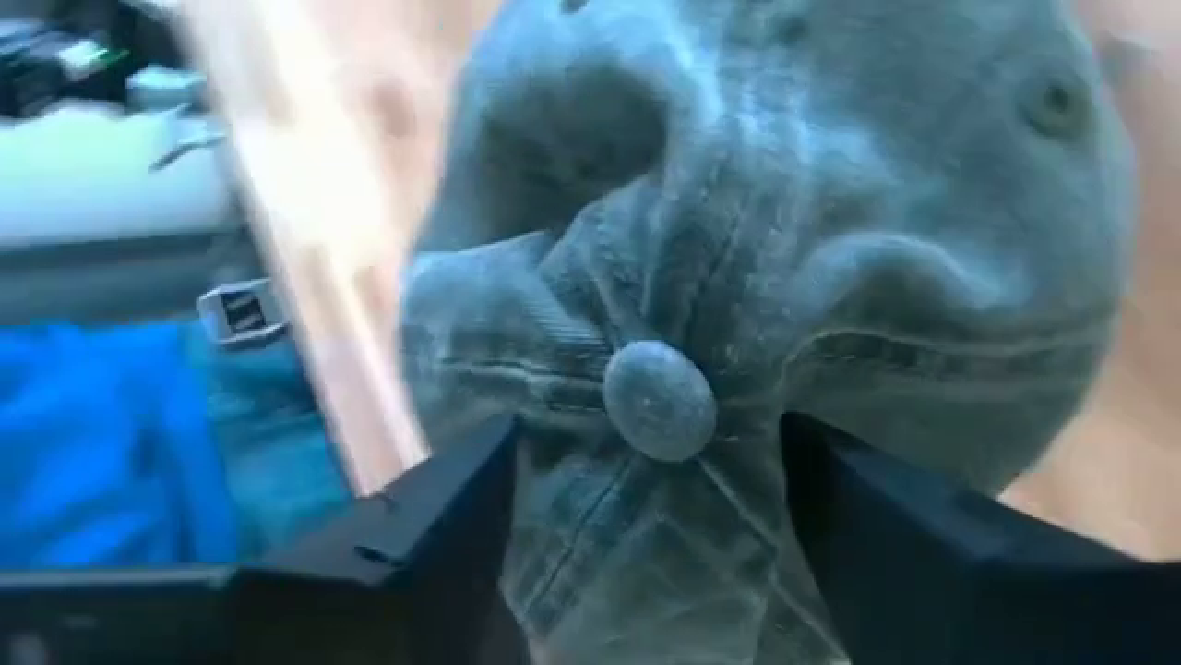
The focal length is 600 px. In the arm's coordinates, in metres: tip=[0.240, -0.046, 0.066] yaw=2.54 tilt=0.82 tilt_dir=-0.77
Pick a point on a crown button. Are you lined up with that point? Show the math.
Crown button: pixel (659, 399)
Going straight down, the gripper lands at: (659, 435)
Offset right in the image ≈ 0.010 m
Offset up in the image ≈ 0.012 m
Image right, in the arm's axes = (cos(yaw), sin(yaw)) = (cos(2.54), sin(2.54)) = (-0.824, 0.566)
Image up, in the arm's axes = (-sin(yaw), cos(yaw)) = (-0.566, -0.824)
Move = offset right × image right + offset up × image up = 0.010 × (-0.824, 0.566) + 0.012 × (-0.566, -0.824) = (-0.015, -0.004) m
Goal = tip + move = (0.240, -0.046) + (-0.015, -0.004) = (0.225, -0.050) m
Distance to move = √((-0.015)² + (-0.004)²) = 0.016 m
Lined up (within 0.02 m)? 0.016 < 0.02, so yes
